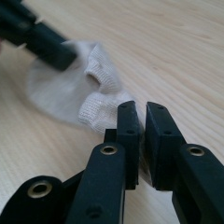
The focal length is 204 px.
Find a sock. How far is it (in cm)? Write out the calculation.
Pixel: (80, 93)
Opposite edges: (43, 112), (115, 69)
Apparent size = √((115 - 43)² + (112 - 69)²) = 84 px
True size ≈ 7.9 cm
Depth = focal length · true size / apparent size = 204 · 7.9 / 84 = 19.2 cm
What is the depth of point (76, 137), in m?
0.179
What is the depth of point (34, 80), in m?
0.184
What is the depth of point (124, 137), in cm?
8.0
